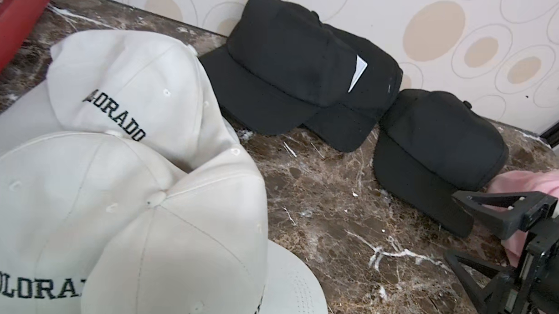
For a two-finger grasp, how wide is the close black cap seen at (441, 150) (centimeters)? My estimate is 18.2 centimeters.
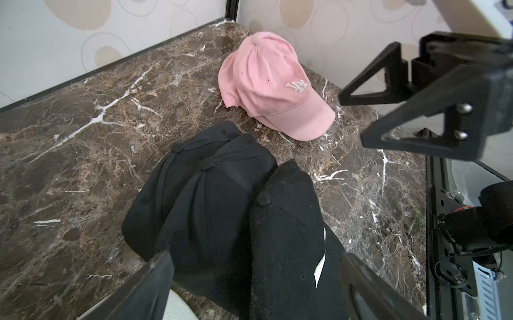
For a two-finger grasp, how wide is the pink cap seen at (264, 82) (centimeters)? My estimate is 14.4 centimeters.
